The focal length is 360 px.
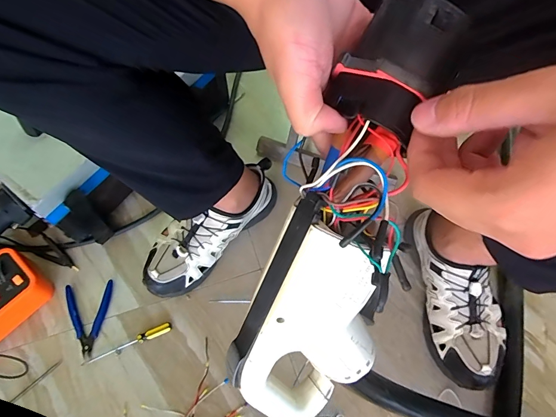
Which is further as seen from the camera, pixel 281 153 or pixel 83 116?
pixel 281 153

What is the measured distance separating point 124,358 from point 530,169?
0.597 metres

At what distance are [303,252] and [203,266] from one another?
0.387 metres

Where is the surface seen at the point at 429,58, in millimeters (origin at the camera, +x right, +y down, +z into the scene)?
(84, -84, 209)

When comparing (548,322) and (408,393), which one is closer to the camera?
(408,393)

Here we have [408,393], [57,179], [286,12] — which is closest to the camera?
[286,12]

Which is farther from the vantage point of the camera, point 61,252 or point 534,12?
point 61,252

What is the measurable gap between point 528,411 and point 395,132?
1.832 feet

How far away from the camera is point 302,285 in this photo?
0.805ft

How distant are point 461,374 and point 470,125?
48.2 centimetres

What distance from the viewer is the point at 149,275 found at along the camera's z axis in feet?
1.861

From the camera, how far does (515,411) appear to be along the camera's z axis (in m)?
0.532

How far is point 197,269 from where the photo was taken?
0.585 meters

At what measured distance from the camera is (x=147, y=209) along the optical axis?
0.681m

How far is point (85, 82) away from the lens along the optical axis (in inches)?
10.94

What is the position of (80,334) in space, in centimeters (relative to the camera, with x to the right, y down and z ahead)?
(-32.2, 20.5, 57.4)

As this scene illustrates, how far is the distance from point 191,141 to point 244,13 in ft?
0.723

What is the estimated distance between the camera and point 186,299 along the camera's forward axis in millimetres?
607

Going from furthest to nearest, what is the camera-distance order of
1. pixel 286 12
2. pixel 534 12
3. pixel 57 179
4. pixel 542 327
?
pixel 542 327, pixel 57 179, pixel 534 12, pixel 286 12

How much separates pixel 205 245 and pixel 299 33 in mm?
426

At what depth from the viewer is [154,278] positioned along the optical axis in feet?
1.851

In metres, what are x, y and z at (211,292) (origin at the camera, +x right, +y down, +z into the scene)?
(-0.114, 0.142, 0.611)

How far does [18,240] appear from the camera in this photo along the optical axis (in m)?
0.660
